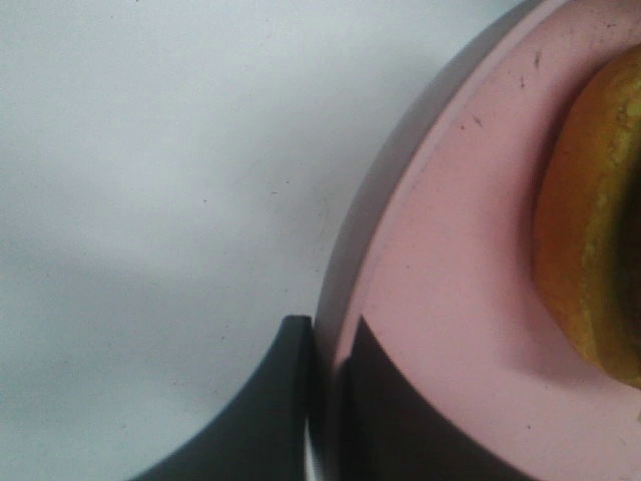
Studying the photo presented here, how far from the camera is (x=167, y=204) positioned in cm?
20.0

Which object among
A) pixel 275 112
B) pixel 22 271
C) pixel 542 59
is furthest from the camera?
pixel 275 112

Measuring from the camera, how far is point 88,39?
0.550 ft

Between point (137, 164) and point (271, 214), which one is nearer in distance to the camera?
point (137, 164)

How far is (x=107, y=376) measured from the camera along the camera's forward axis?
0.213 meters

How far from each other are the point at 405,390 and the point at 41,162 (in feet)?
0.493

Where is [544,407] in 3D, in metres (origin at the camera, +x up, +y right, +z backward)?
(-0.051, 0.061, -0.139)

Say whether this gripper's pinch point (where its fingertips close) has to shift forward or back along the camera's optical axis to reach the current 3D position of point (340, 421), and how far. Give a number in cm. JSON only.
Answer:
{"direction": "back", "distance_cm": 2.9}

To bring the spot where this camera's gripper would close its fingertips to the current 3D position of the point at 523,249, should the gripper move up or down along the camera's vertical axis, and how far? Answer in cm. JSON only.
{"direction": "up", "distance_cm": 2.4}

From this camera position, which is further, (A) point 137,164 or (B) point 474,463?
(A) point 137,164

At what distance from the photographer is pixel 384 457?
6.3 cm

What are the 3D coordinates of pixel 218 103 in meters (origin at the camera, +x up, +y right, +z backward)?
(0.046, -0.040, -0.195)

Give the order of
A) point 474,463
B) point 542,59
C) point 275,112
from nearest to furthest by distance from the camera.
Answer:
point 474,463, point 542,59, point 275,112

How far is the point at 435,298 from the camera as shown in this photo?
119 mm

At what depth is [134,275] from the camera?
0.203m

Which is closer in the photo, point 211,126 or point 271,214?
point 211,126

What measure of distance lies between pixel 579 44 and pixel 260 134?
124mm

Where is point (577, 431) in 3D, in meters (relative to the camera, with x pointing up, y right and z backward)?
(-0.060, 0.073, -0.144)

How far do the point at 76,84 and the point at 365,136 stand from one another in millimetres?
122

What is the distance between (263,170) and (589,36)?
13.2 centimetres

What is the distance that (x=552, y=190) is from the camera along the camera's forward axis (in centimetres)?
12.4

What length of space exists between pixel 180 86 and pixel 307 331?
0.120 meters

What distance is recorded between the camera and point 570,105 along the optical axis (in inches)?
4.92

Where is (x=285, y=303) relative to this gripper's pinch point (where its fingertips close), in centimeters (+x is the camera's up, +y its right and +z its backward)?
(-0.9, -1.7, -12.6)

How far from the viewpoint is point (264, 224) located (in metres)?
0.224

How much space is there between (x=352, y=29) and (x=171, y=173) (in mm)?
96

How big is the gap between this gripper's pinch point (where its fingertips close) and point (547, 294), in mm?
59
